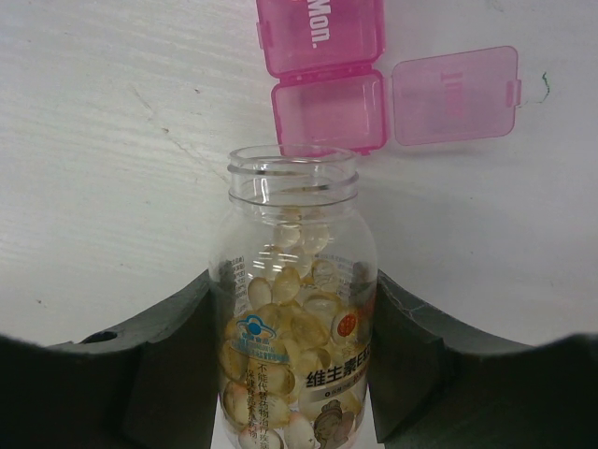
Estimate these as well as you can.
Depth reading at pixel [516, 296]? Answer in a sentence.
From the viewpoint of this photo, pixel [516, 296] is 17 centimetres away.
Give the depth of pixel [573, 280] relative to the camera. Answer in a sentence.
Measured from the camera, pixel [573, 280] is 17 centimetres away.
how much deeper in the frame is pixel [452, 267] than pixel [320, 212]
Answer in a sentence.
The depth offset of pixel [452, 267] relative to pixel [320, 212] is 7 centimetres.
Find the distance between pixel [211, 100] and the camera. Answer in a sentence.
Pixel [211, 100] sits 14 centimetres from the camera.
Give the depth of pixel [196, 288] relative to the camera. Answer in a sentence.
Pixel [196, 288] is at a depth of 11 centimetres.
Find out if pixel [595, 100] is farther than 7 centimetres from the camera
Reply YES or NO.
YES
